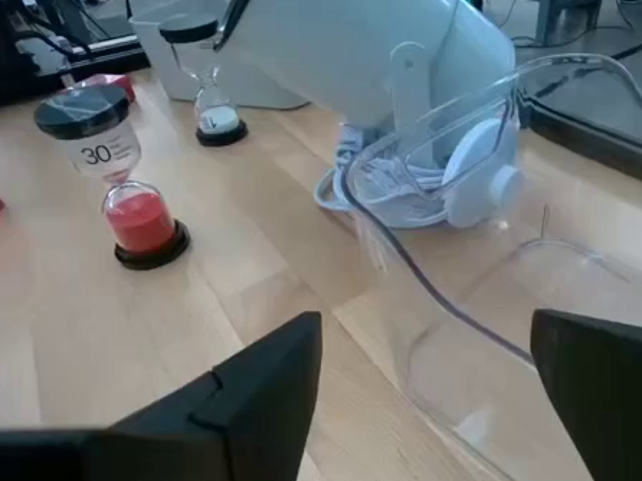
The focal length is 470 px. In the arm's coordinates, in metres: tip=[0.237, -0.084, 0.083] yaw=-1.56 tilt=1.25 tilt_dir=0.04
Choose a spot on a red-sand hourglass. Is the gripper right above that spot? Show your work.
Red-sand hourglass: at (81, 115)
Going straight down, the gripper lands: below the image
Offset right in the image ≈ -0.166 m
Offset up in the image ≈ 0.155 m
Image right, in the arm's axes = (cos(yaw), sin(yaw)) = (cos(-1.56), sin(-1.56)) = (0.011, -1.000)
Image up, in the arm's axes = (-sin(yaw), cos(yaw)) = (1.000, 0.011)
Move = offset right * image right + offset up * image up = -0.166 * (0.011, -1.000) + 0.155 * (1.000, 0.011) = (0.153, 0.168) m
Target = tip + move = (0.237, -0.084) + (0.153, 0.168) = (0.390, 0.084) m
Length of the move = sqrt(0.153^2 + 0.168^2) = 0.227 m
Lined up (within 0.02 m)? 0.227 >= 0.02, so no
